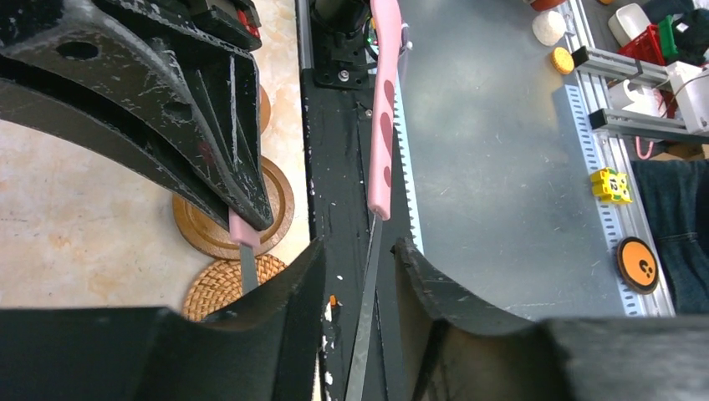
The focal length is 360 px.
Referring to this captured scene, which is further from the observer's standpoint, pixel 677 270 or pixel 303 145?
pixel 677 270

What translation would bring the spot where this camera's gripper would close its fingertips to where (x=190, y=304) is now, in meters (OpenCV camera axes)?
(-0.146, 0.070, 0.160)

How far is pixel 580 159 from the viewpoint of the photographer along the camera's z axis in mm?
592

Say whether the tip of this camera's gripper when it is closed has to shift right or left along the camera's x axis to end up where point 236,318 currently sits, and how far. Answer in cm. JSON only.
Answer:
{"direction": "left", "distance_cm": 2.4}

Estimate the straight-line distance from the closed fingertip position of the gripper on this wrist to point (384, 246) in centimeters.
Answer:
25.3

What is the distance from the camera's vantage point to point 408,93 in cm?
47.6

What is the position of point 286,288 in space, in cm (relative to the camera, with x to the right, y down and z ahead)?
(-1.9, 2.3, 9.3)

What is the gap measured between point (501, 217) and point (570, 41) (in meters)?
0.438

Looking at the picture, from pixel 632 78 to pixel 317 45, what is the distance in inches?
25.72

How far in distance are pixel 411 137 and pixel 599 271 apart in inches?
14.00

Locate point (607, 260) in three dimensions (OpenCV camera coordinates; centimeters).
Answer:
(38.0, 9.2, 55.0)

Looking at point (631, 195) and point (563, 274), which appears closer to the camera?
point (563, 274)

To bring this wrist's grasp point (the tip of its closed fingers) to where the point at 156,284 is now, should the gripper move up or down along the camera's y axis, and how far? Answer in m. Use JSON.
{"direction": "down", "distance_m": 0.052}

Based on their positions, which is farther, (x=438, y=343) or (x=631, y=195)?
(x=631, y=195)

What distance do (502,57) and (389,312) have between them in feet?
1.473

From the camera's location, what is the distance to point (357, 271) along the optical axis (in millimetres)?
382

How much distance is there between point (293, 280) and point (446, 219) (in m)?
0.369

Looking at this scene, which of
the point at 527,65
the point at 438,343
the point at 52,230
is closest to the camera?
the point at 438,343

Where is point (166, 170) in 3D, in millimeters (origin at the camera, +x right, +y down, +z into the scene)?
(-72, -11, 133)

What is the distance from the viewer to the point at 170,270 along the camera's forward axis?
1.029 feet

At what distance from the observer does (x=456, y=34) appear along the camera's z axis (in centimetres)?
54.9

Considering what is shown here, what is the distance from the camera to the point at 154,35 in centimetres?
10.2

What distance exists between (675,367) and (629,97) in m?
0.841

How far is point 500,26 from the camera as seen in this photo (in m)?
0.601

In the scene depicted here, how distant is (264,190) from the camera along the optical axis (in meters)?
0.173

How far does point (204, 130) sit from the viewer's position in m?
0.123

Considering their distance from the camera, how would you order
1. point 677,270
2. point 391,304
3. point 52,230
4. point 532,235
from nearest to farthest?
1. point 52,230
2. point 391,304
3. point 532,235
4. point 677,270
